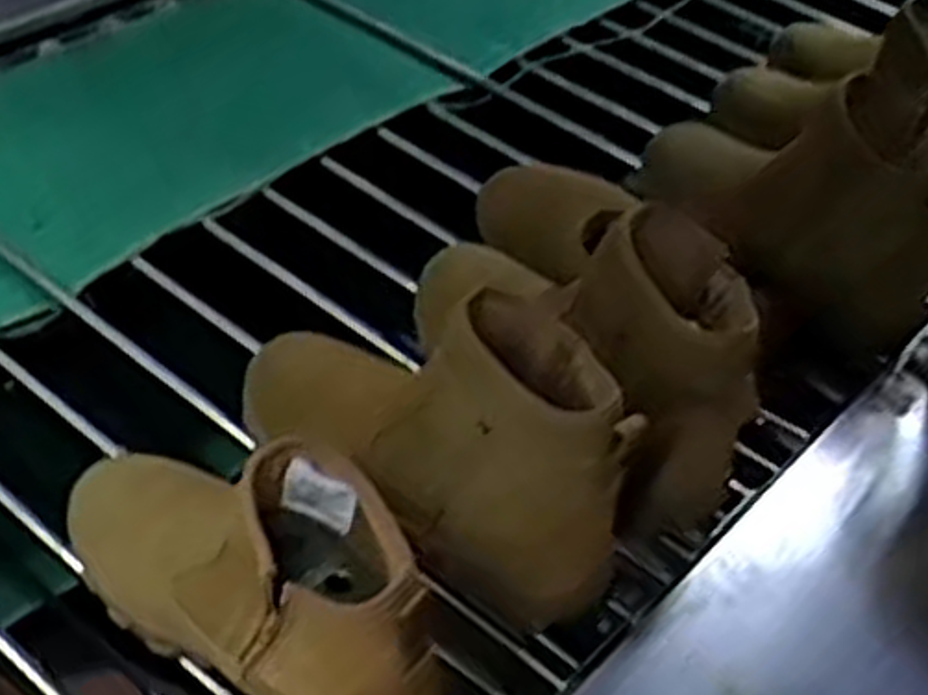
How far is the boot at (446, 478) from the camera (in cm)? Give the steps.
Edges: (272, 339), (604, 592)
Real size ~ 25.5 cm
Size in pixels = sqrt((604 - 272)**2 + (592 - 339)**2) = 417 px
Focal length ~ 1250 px
Distance from the camera = focal length * real size / size in pixels = 1250 * 25.5 / 417 = 76.4 cm
